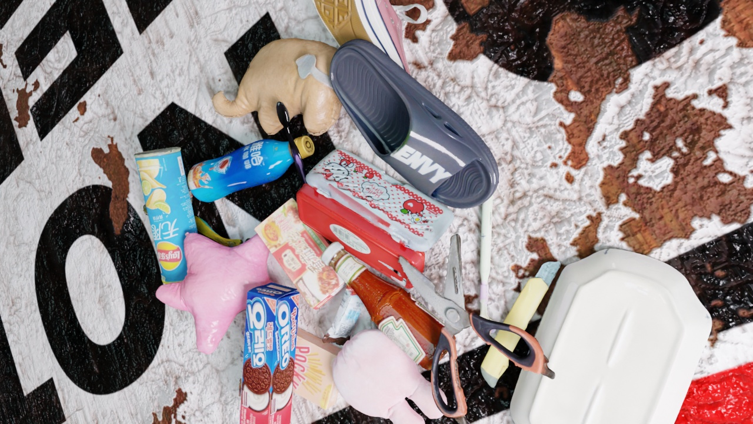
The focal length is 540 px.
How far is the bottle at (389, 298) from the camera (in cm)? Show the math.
Opposite edges: (326, 249), (434, 349)
Physical size across the view: about 19.2 cm
Size in the image = sqrt((434 - 326)^2 + (349 - 249)^2) = 147 px
Depth = focal length * physical size / size in the image = 540 * 19.2 / 147 = 70.5 cm
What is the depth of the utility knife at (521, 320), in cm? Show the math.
Opposite edges: (548, 261), (486, 381)
Physical size across the view: about 16.3 cm
Size in the image = sqrt((548 - 486)^2 + (381 - 261)^2) = 135 px
Depth = focal length * physical size / size in the image = 540 * 16.3 / 135 = 65.2 cm
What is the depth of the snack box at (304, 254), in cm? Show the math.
Opposite edges: (273, 212), (334, 296)
Physical size across the view: about 15.0 cm
Size in the image = sqrt((334 - 273)^2 + (296 - 212)^2) = 104 px
Depth = focal length * physical size / size in the image = 540 * 15.0 / 104 = 77.9 cm
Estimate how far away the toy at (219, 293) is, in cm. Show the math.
Opposite edges: (268, 252), (196, 342)
Physical size across the view: about 17.5 cm
Size in the image = sqrt((268 - 196)^2 + (342 - 252)^2) = 115 px
Depth = focal length * physical size / size in the image = 540 * 17.5 / 115 = 82.2 cm
